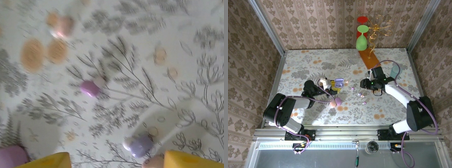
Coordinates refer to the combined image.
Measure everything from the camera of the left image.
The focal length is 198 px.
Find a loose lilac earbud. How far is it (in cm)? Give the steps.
Location: (141, 144)
Edge pixels: (130, 152), (148, 133)
Size in pixels = sqrt((148 - 130)**2 + (152 - 133)**2) = 26 px
Actual size ~ 2.3 cm
Distance from the camera = focal length * actual size / size in pixels = 198 * 2.3 / 26 = 17.5 cm
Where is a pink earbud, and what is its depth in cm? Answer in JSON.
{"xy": [89, 88], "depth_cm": 19.2}
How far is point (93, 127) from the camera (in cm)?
20.8
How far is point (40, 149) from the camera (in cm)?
24.4
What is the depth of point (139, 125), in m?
0.184
